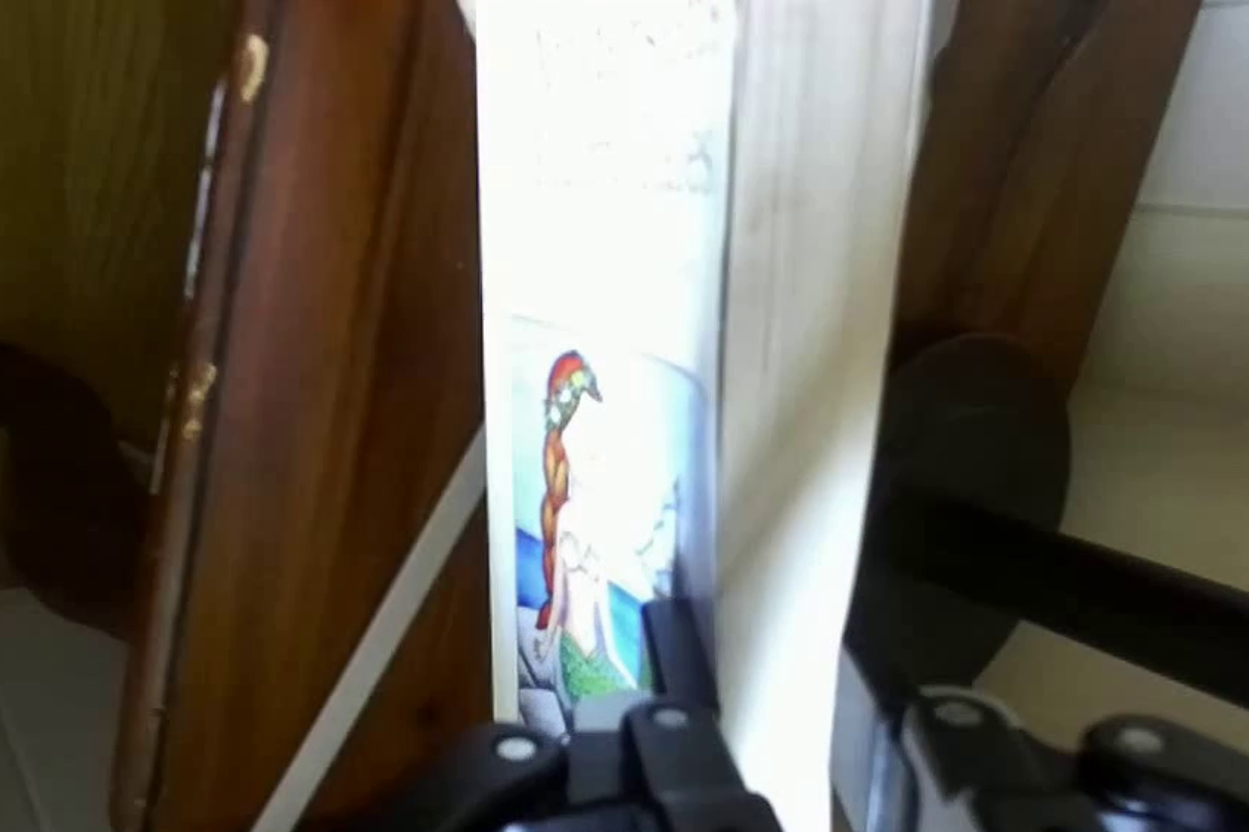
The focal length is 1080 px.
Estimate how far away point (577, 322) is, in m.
0.17
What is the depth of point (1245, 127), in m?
0.42
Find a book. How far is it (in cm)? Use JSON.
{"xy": [603, 458], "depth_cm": 16.9}
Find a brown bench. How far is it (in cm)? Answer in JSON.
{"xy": [323, 444], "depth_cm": 27.8}
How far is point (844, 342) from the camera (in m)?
0.15
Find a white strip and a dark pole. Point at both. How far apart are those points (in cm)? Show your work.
White strip: pixel (367, 651), depth ≈ 30.0 cm
Dark pole: pixel (1178, 620), depth ≈ 31.1 cm
Gap across the image ≈ 23.1 cm
Depth gap = 31.1 − 30.0 = 1.1 cm
Distance = √(gap across the image² + depth gap²) = √(23.1² + 1.1²) = 23.1 cm
